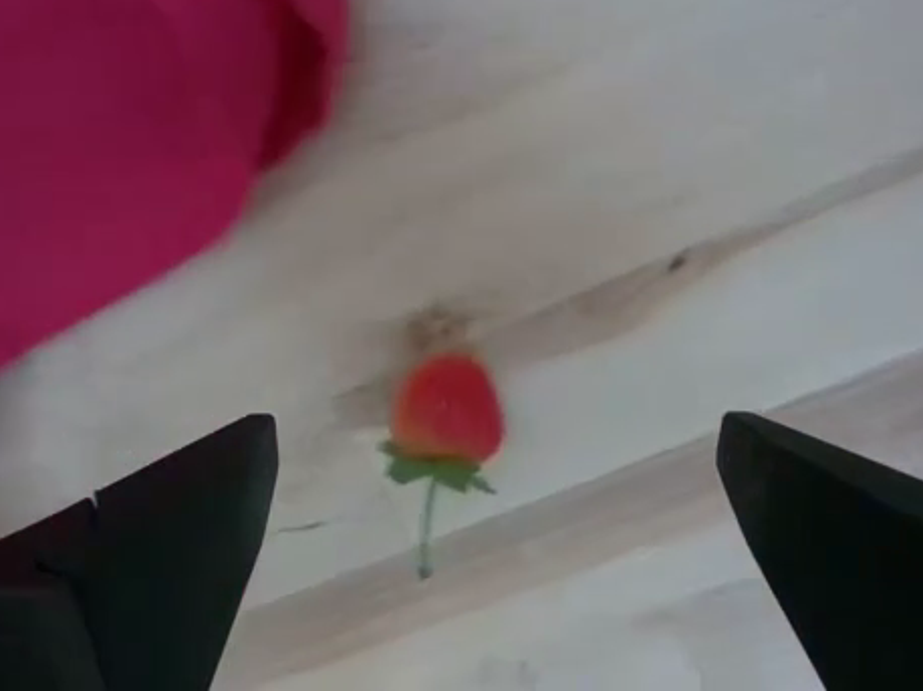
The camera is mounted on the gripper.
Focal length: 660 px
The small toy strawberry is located 33mm from the end effector's fingertips.
